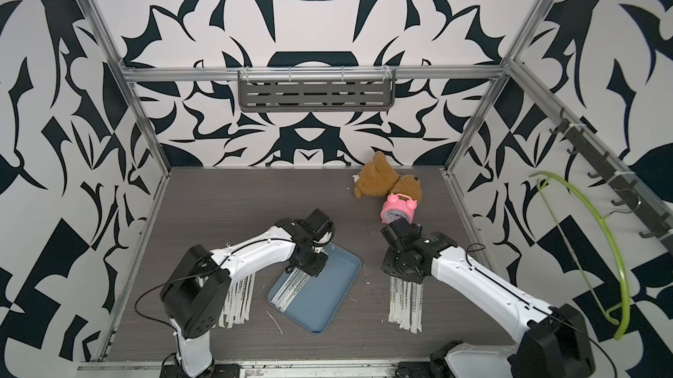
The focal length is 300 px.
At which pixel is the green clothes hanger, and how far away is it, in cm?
(537, 176), 81.6 cm
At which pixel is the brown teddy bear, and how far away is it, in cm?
(378, 177), 107.6 cm
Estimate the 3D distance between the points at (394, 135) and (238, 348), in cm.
91.4
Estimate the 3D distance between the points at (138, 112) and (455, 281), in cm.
105.9
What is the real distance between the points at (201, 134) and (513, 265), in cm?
115.4
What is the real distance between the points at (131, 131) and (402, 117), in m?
0.966
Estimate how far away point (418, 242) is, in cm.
60.7
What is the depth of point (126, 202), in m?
1.001
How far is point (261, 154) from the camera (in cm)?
123.5
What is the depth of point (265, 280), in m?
0.914
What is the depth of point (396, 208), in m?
0.993
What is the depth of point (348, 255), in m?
0.947
